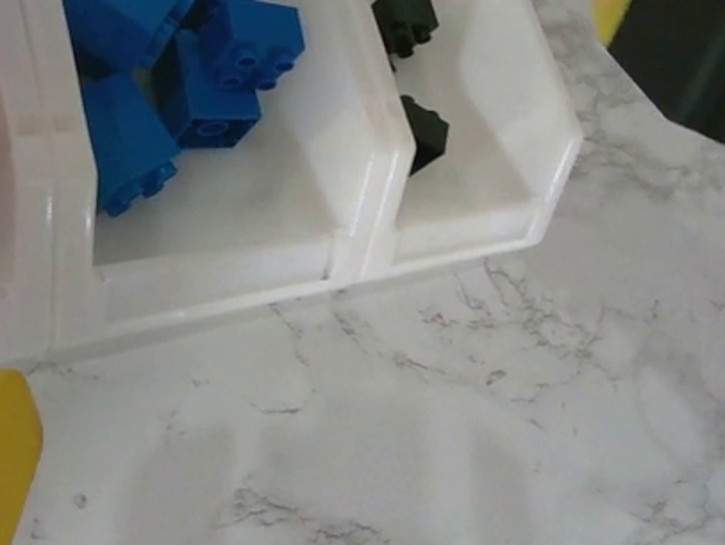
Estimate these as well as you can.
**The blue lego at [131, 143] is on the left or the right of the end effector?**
left

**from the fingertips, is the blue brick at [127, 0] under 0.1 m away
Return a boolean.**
false

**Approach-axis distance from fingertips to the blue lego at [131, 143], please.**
0.16 m

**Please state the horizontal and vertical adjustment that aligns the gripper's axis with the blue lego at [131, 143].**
0.10 m to the left / 0.04 m down

